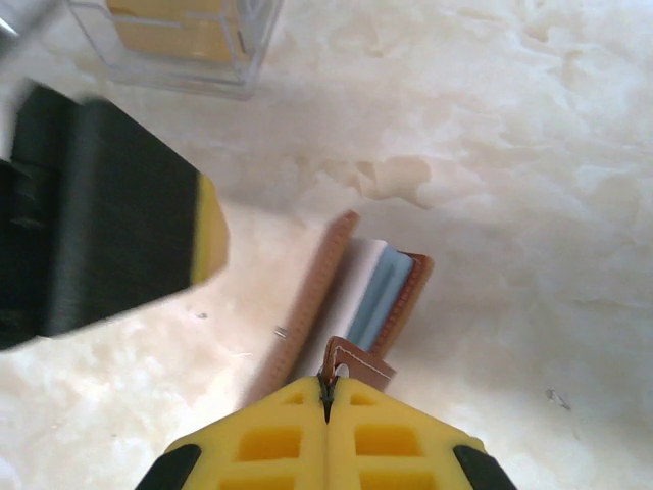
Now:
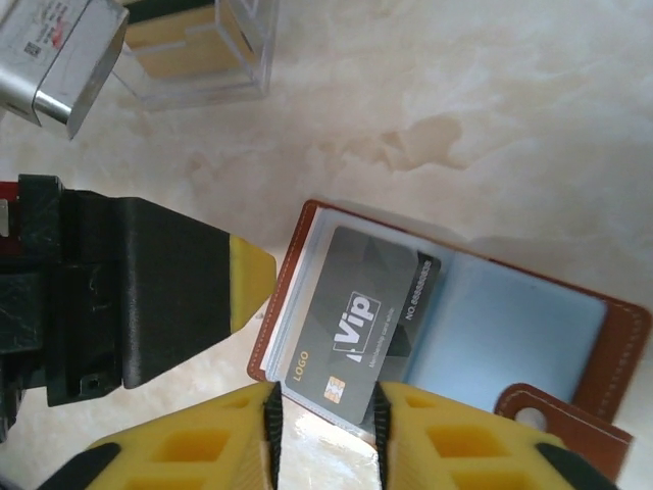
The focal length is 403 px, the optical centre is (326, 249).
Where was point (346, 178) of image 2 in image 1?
[316, 194]
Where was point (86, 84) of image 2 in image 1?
moved
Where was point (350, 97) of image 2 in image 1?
[333, 120]
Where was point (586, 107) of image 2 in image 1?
[534, 179]
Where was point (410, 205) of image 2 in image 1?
[373, 232]
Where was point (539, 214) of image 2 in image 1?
[485, 262]
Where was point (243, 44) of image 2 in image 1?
[238, 43]
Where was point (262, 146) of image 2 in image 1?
[236, 146]
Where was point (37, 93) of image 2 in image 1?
moved
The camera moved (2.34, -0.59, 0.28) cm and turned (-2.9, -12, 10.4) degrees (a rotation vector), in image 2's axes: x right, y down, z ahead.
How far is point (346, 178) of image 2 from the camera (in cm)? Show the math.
In image 1: (316, 194)
Lens distortion: small
Corrected for the turn = (316, 194) rotated by (2.9, 12, -10.4) degrees = (389, 167)
Disparity in x = 389 − 346 = 43 px
Pixels from centre = 389 − 326 = 63 px
Depth = (focal length × move right − pixels from centre × move ahead) / disparity = (403 × 2.34 − 63 × 0.28) / 43 = (943.02 − 17.64) / 43 = 925.38 / 43 = 21.5 cm
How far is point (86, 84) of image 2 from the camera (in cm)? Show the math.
In image 1: it moved, so can't triangulate
Depth by eye ≈ 12.4 cm
